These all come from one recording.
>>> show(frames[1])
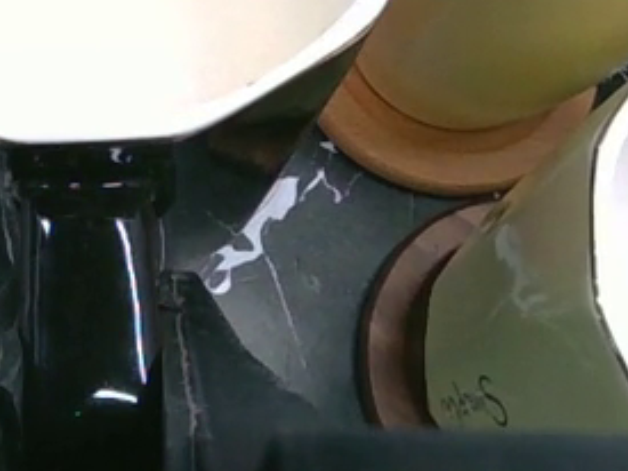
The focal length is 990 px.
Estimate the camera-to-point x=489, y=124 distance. Its depth is about 0.266 m.
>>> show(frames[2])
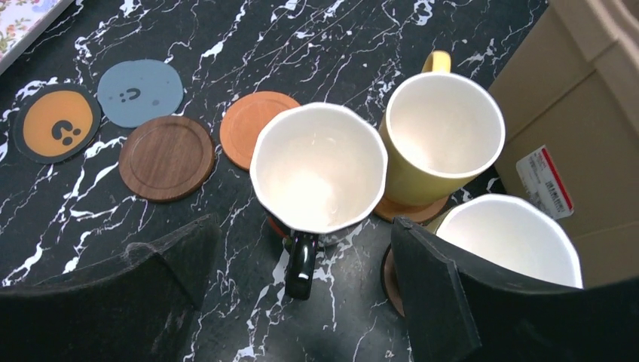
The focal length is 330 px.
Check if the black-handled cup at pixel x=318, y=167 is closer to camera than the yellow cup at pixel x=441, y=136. yes
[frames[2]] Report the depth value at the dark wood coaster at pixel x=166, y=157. About 0.312 m from the camera.
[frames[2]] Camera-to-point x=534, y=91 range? It's roughly 0.241 m from the lens.
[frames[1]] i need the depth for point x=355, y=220 Maybe 0.273 m.
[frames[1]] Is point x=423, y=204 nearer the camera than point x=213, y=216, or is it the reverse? Point x=213, y=216 is closest.
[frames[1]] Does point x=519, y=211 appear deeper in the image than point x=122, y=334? yes
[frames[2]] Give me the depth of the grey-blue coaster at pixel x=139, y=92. Estimated at 0.341 m.
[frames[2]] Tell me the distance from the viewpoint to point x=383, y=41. Around 0.377 m.
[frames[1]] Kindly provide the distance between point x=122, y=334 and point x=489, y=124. Straight line: 0.174 m.
